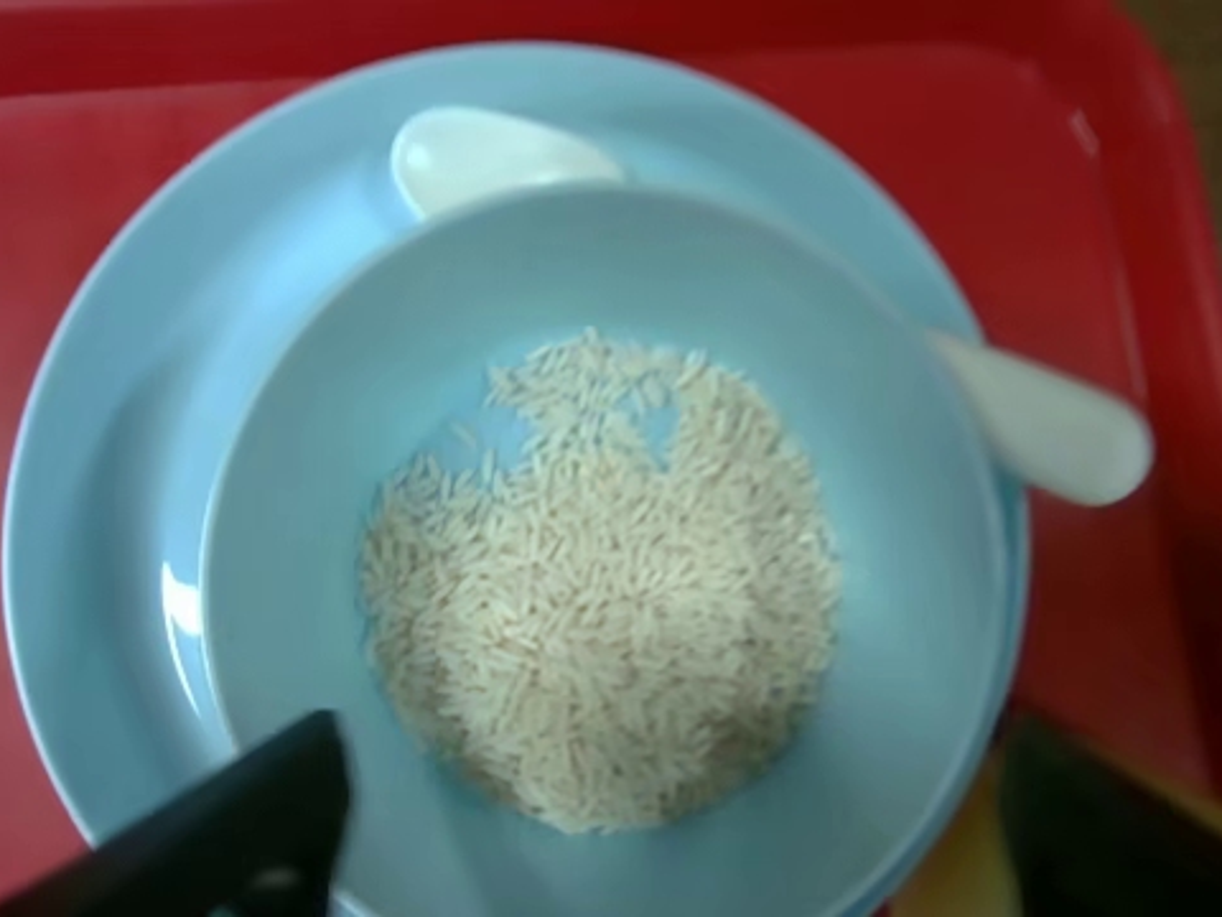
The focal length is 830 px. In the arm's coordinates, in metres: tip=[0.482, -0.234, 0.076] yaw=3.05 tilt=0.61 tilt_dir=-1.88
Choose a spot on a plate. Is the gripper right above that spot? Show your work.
Plate: pixel (95, 510)
Spot straight below the gripper: (625, 684)
Offset right in the picture ≈ -0.097 m
Offset up in the picture ≈ 0.030 m
Picture right, in the arm's axes = (cos(yaw), sin(yaw)) = (cos(3.05), sin(3.05)) = (-0.996, 0.091)
Picture up, in the arm's axes = (-sin(yaw), cos(yaw)) = (-0.091, -0.996)
Move = offset right · picture right + offset up · picture up = -0.097 · (-0.996, 0.091) + 0.030 · (-0.091, -0.996) = (0.094, -0.039) m
New position = tip + move = (0.482, -0.234) + (0.094, -0.039) = (0.576, -0.273) m
Length of the move = √(0.094² + (-0.039)²) = 0.102 m
Lined up (within 0.02 m)? 0.102 ≥ 0.02, so no
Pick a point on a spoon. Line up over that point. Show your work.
Spoon: pixel (1042, 424)
Spot straight below the gripper: (625, 684)
Offset right in the picture ≈ 0.076 m
Offset up in the picture ≈ 0.049 m
Picture right, in the arm's axes = (cos(yaw), sin(yaw)) = (cos(3.05), sin(3.05)) = (-0.996, 0.091)
Picture up, in the arm's axes = (-sin(yaw), cos(yaw)) = (-0.091, -0.996)
Move = offset right · picture right + offset up · picture up = 0.076 · (-0.996, 0.091) + 0.049 · (-0.091, -0.996) = (-0.080, -0.042) m
New position = tip + move = (0.482, -0.234) + (-0.080, -0.042) = (0.402, -0.276) m
Length of the move = √((-0.080)² + (-0.042)²) = 0.090 m
Already lined up (within 0.02 m)? 0.090 ≥ 0.02, so no
